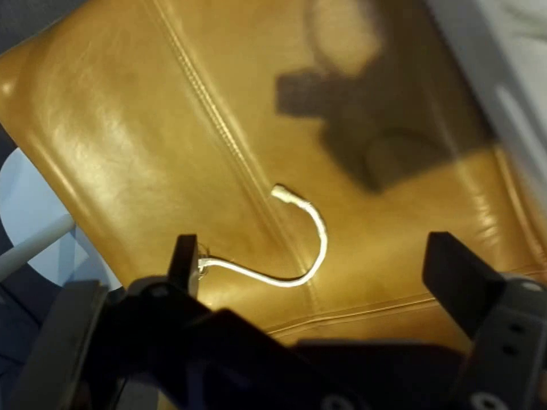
i need the depth for the spot at (0, 291)
[1] 160.9cm
[2] 34.3cm
[3] 74.3cm
[4] 15.8cm
Answer: 1
The chair seat at (102, 171) is less than 20cm from camera, true?
[1] Yes
[2] No
Answer: 2
Give me the depth of the spot at (486, 286).
[1] 8.9cm
[2] 6.0cm
[3] 13.1cm
Answer: 3
How far is the spot at (293, 223) away from the chair seat at (102, 171)?
[1] 21.7cm
[2] 43.0cm
Answer: 1
If you measured straight from the spot at (486, 286) to the spot at (182, 95) with a ruler, what would you get?
[1] 16.8cm
[2] 34.8cm
[3] 24.2cm
Answer: 2
What's the camera-distance offset of the spot at (76, 36) beyond the spot at (187, 293)?
[1] 28.5cm
[2] 72.7cm
[3] 45.5cm
[4] 116.2cm
Answer: 1
Who is nearer to the camera, the spot at (293, 223) or the spot at (313, 62)?
[1] the spot at (313, 62)
[2] the spot at (293, 223)
Answer: 1
